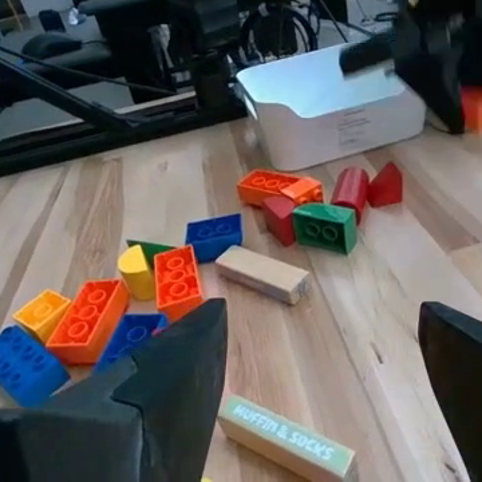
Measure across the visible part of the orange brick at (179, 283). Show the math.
True span ≈ 3.0 cm
Endpoints: (157, 288), (198, 280)
Span in the image = √((198 - 157)² + (288 - 280)²) = 42 px
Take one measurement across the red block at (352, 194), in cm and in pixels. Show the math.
True span ≈ 2.8 cm
Endpoints: (335, 189), (366, 198)
Span in the image = √((366 - 335)² + (198 - 189)²) = 32 px
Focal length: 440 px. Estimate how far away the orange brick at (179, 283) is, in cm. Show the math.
Distance = focal length × true span / span in the image = 440 × 3.0 / 42 = 31.4 cm
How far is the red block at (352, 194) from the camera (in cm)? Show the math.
Distance = focal length × true span / span in the image = 440 × 2.8 / 32 = 38.5 cm
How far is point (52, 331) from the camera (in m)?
0.312
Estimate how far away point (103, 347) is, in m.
0.299
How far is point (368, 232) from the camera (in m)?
0.366
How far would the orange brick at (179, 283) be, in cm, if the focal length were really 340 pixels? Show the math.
Distance = focal length × true span / span in the image = 340 × 3.0 / 42 = 24.3 cm
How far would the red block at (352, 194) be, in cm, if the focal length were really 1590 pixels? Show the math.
Distance = focal length × true span / span in the image = 1590 × 2.8 / 32 = 139.1 cm
